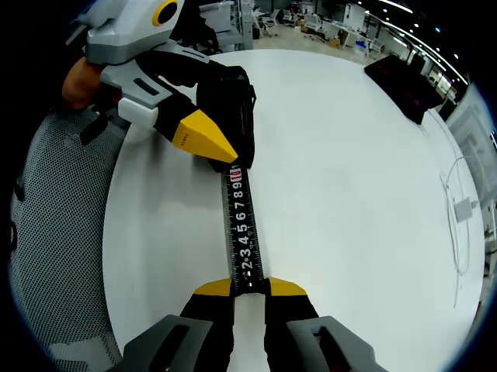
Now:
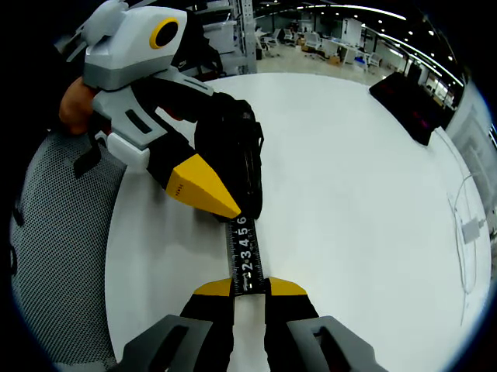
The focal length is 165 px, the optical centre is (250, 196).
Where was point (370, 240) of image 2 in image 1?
[359, 199]
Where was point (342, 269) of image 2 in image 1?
[333, 223]
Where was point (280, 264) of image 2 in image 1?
[273, 214]
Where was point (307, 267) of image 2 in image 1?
[299, 219]
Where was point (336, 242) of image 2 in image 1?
[327, 198]
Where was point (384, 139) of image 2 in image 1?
[375, 113]
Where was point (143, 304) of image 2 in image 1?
[140, 263]
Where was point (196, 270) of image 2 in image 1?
[192, 222]
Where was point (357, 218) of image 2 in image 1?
[347, 177]
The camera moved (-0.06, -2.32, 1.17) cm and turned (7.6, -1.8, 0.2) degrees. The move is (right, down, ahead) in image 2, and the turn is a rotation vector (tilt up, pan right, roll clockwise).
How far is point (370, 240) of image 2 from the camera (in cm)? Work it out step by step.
Match in image 1: (359, 199)
Lens distortion: too large to triangulate
Depth ≈ 13.4 cm
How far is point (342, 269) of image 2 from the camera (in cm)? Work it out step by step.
Match in image 1: (333, 223)
Lens distortion: too large to triangulate
Depth ≈ 12.5 cm
